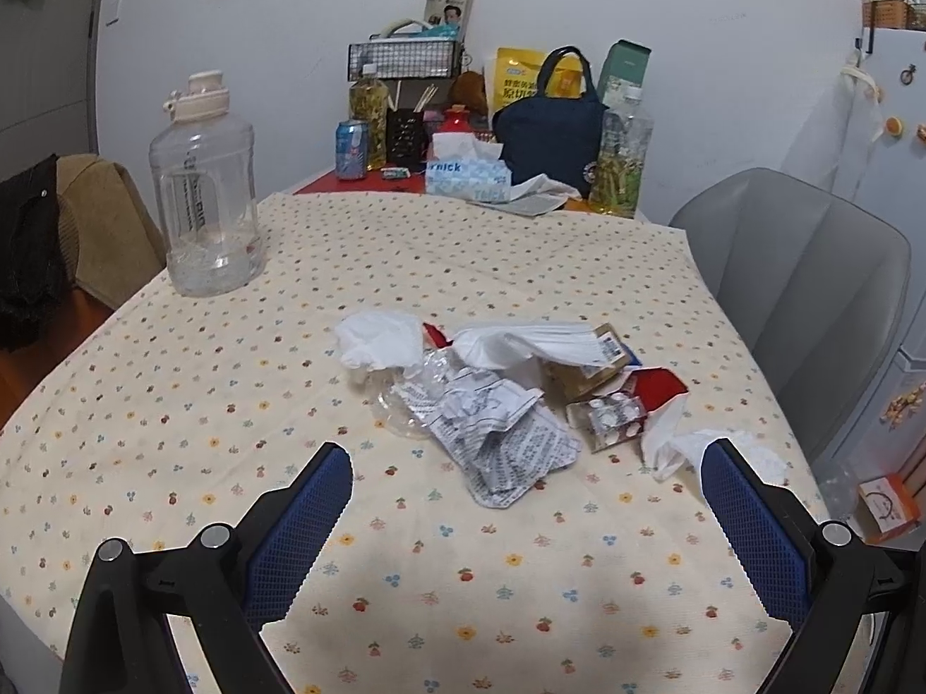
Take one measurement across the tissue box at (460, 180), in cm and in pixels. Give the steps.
True size ≈ 13.6 cm
Opposite edges: (425, 180), (510, 180)
Size in the image = 510 - 425 = 85 px
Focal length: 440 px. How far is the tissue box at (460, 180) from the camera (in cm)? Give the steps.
Distance from the camera = focal length × true size / size in the image = 440 × 13.6 / 85 = 70.4 cm
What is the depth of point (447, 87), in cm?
90.6
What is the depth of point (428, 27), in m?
0.835
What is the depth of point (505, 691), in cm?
13.9
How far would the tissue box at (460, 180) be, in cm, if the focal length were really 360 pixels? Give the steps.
Distance from the camera = focal length × true size / size in the image = 360 × 13.6 / 85 = 57.6 cm
